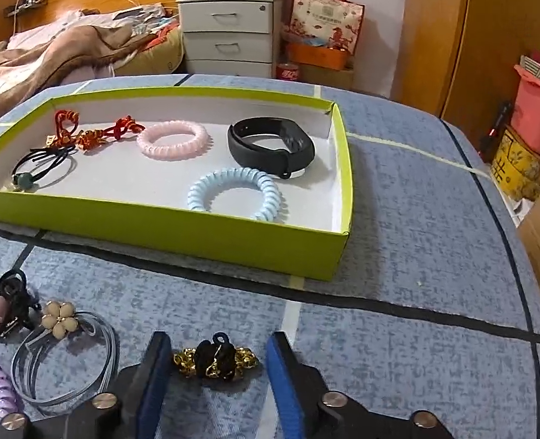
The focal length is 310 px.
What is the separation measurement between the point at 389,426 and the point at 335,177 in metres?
0.153

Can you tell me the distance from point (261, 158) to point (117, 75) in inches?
36.86

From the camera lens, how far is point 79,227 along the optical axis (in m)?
0.145

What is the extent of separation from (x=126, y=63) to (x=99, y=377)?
1080 mm

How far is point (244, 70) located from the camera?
1243 mm

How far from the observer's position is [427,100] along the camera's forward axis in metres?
0.951

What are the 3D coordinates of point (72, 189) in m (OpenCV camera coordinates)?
(-0.133, -0.025, 0.182)

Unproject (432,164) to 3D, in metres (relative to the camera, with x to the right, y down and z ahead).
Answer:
(0.143, -0.052, 0.242)

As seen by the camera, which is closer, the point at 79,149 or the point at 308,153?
the point at 308,153

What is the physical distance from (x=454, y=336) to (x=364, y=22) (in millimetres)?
1704

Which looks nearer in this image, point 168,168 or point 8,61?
point 168,168

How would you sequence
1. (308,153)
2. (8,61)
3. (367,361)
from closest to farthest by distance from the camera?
1. (367,361)
2. (308,153)
3. (8,61)

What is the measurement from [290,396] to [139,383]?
45 millimetres

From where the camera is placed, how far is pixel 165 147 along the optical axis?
8.07 inches

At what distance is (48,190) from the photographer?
0.595 feet

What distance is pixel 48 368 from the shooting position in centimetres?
9.7

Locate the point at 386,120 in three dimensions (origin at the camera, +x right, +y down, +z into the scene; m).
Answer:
(0.122, -0.103, 0.292)

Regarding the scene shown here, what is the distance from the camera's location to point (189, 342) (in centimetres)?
11.8

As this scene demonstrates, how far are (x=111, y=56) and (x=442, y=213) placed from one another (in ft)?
3.455

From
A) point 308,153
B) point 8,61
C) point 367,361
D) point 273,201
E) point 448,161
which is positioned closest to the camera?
point 367,361

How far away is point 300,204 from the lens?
0.604 ft

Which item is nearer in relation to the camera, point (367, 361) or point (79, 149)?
point (367, 361)

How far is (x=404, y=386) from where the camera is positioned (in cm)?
11.0
